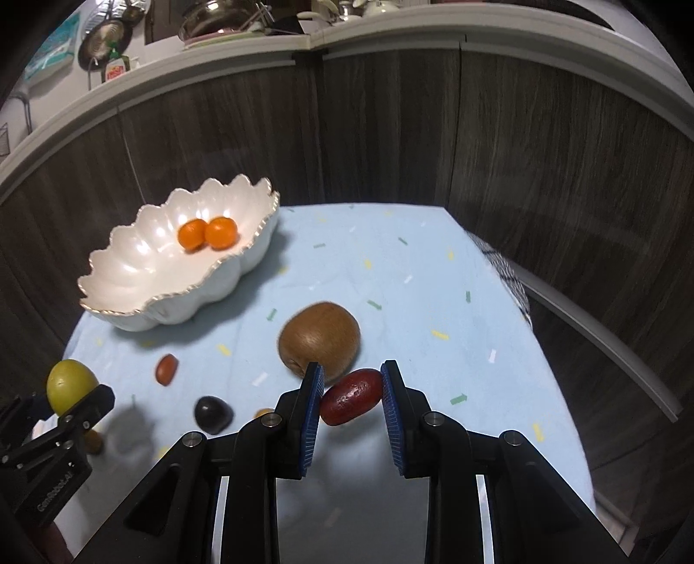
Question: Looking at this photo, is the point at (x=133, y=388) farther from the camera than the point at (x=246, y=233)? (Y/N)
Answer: N

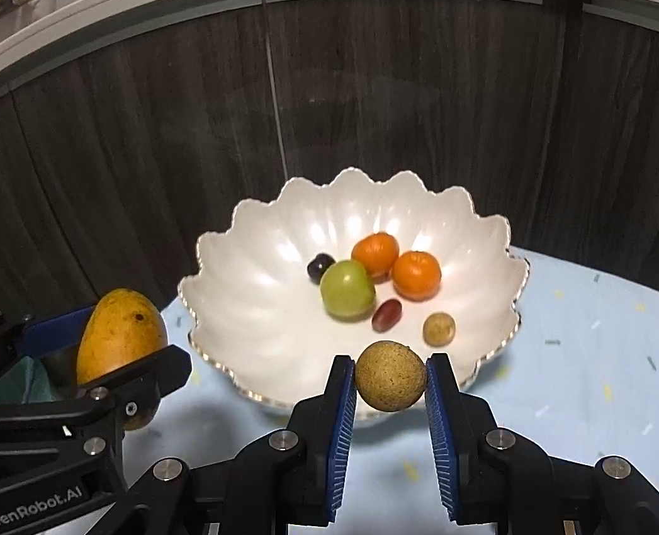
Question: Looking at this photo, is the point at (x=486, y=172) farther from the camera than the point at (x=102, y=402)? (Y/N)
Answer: Y

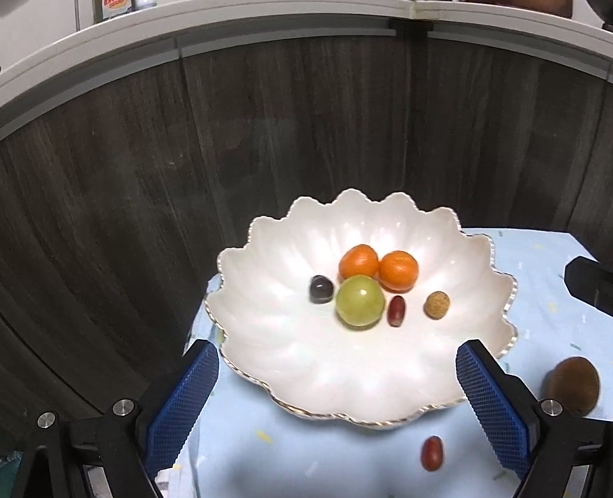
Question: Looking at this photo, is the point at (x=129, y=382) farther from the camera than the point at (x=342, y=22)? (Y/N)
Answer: Y

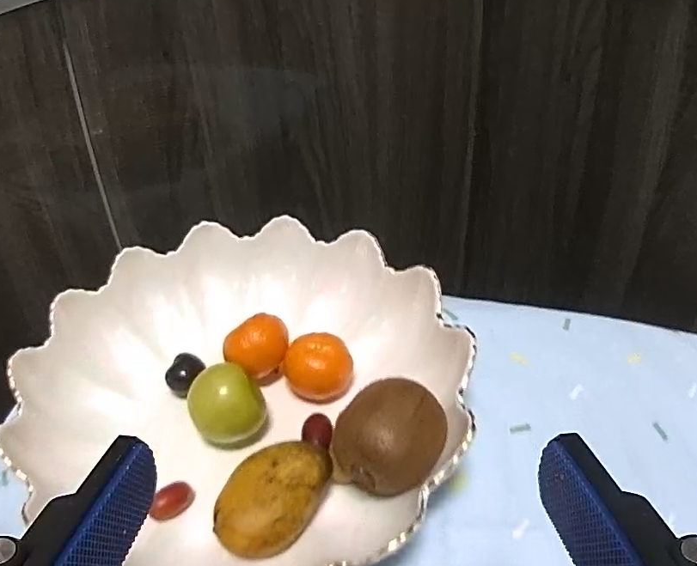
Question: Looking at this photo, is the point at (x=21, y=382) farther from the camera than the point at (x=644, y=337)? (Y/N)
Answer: N

